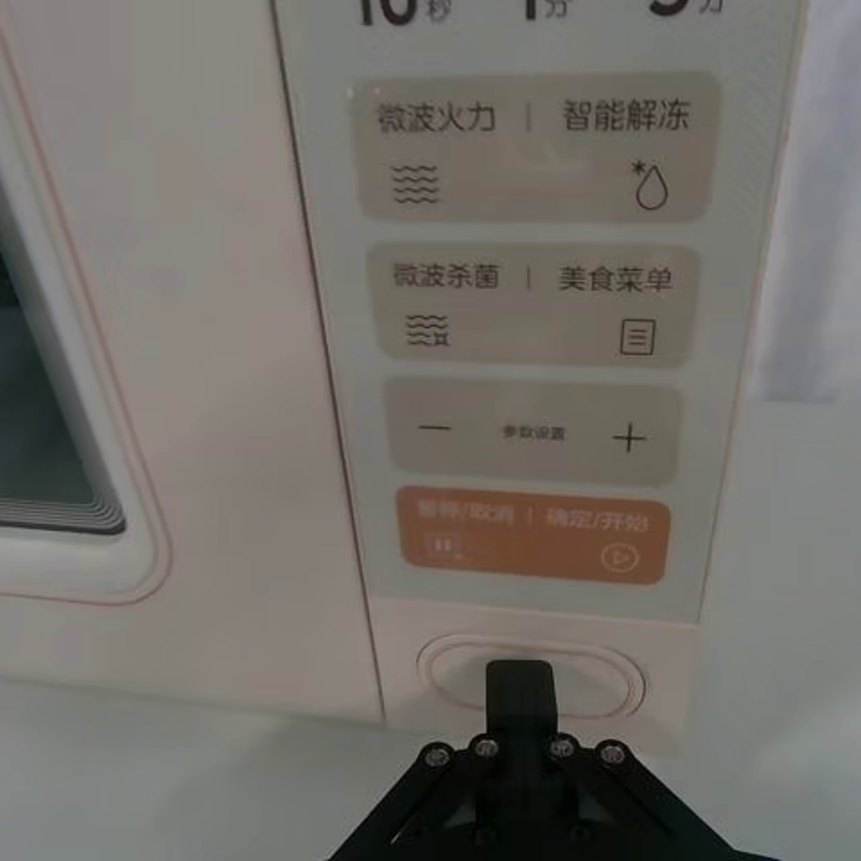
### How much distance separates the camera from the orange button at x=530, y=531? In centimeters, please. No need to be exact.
I'd say 15 centimeters.

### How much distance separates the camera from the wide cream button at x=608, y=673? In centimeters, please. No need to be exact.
I'd say 17 centimeters.

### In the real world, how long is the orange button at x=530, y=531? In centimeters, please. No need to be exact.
I'd guess 6 centimeters.

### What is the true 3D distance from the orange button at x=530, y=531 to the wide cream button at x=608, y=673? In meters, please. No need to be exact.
Somewhere around 0.05 meters.

